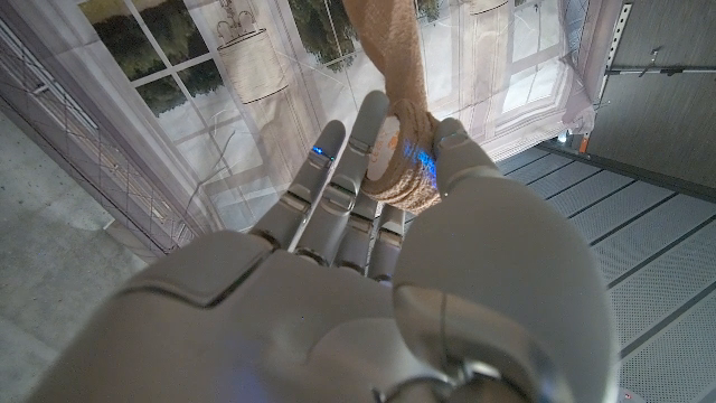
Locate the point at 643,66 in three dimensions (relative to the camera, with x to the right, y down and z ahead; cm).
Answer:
(169.7, -80.1, 150.3)

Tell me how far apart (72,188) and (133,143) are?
26.9 centimetres

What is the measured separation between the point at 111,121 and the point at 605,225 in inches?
86.81

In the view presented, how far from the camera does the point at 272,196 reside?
0.666 metres

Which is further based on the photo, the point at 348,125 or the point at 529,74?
the point at 529,74

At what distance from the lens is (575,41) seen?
2.608ft

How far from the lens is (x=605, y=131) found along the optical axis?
1811 mm

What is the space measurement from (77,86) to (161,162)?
0.578 feet

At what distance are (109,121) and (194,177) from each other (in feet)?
0.587

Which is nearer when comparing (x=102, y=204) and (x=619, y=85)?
(x=102, y=204)

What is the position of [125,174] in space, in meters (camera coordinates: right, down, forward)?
(-0.542, -0.077, 0.569)

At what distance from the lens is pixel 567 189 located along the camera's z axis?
178.2cm

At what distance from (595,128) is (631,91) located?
29.6cm

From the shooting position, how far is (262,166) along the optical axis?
63.9 centimetres

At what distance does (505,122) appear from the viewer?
80.9 centimetres

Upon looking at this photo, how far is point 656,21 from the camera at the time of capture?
4.586ft

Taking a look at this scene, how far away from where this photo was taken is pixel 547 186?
1857mm

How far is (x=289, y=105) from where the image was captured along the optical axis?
0.595 metres

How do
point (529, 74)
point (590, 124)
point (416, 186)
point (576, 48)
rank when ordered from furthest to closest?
point (590, 124) → point (576, 48) → point (529, 74) → point (416, 186)

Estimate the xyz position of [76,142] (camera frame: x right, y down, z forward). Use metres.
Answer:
(-0.584, -0.127, 0.508)

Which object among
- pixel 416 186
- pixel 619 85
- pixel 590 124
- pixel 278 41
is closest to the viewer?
pixel 416 186

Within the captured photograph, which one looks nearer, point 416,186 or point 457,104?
point 416,186

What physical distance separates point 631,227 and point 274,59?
77.99 inches
